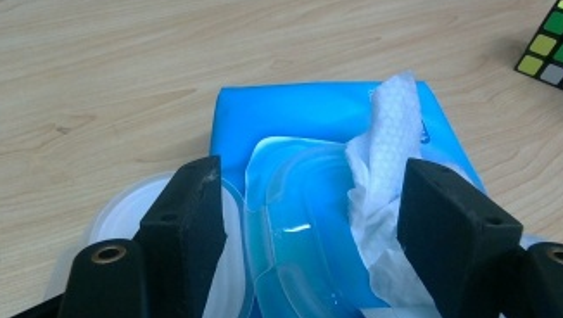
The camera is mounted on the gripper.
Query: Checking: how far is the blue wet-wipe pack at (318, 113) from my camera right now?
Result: 18.2 centimetres
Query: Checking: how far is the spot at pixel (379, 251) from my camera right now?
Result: 13.1 centimetres
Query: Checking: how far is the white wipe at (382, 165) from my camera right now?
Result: 14.8 centimetres
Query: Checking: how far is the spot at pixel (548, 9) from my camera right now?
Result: 40.4 centimetres
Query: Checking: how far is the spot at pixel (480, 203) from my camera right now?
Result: 7.8 centimetres
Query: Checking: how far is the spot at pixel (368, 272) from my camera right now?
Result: 12.5 centimetres
